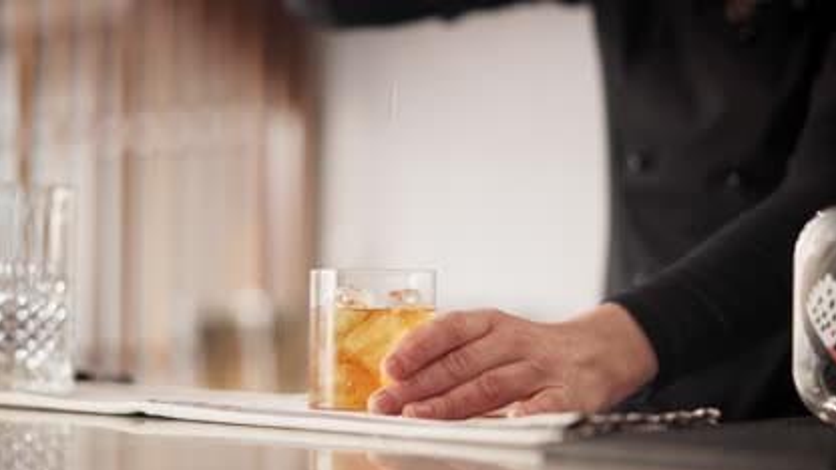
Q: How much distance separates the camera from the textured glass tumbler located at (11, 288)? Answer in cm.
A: Approx. 118.7 cm
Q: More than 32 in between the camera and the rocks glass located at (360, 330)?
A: Yes
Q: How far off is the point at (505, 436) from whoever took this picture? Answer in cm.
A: Approx. 91.2 cm
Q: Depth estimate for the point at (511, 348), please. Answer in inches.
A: Approx. 42.1 in
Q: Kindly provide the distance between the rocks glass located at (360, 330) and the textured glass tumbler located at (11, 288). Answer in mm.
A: Approx. 288 mm
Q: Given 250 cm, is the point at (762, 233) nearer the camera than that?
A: Yes
